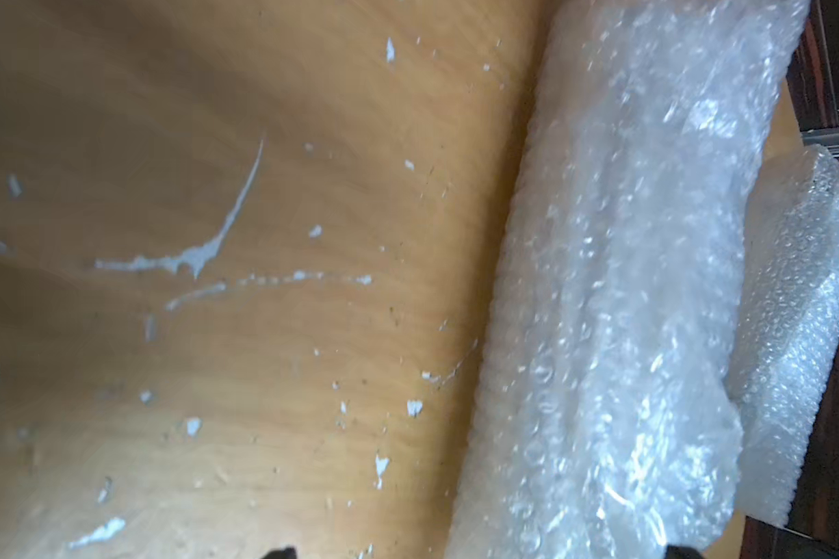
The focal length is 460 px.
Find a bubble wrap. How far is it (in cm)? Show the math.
Position in the image: (599, 475)
Edges: (491, 322), (727, 366)
Span in the image = sqrt((727 - 491)^2 + (366 - 322)^2) = 240 px
True span: about 9.6 cm
Distance = focal length * true span / span in the image = 460 * 9.6 / 240 = 18.4 cm
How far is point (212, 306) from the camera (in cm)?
13.7
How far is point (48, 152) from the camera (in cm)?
10.8
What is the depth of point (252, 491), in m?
0.151
